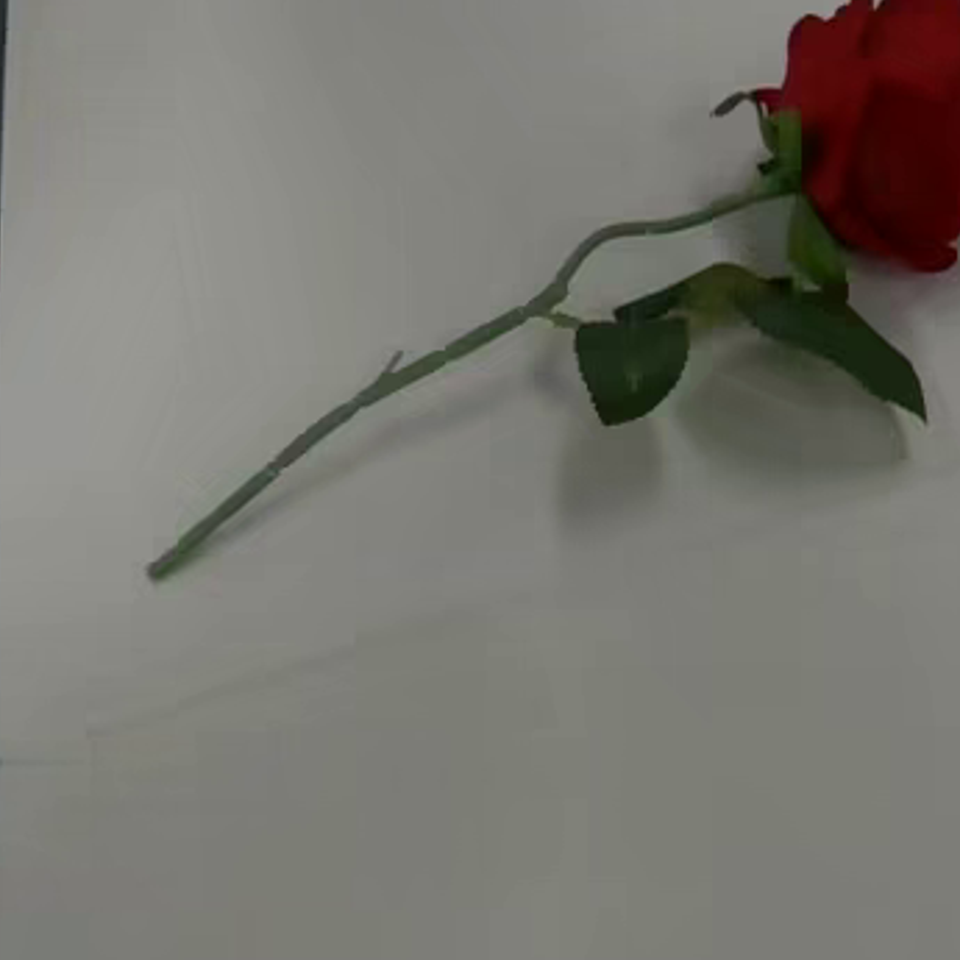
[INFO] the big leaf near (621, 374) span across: 2.8cm.
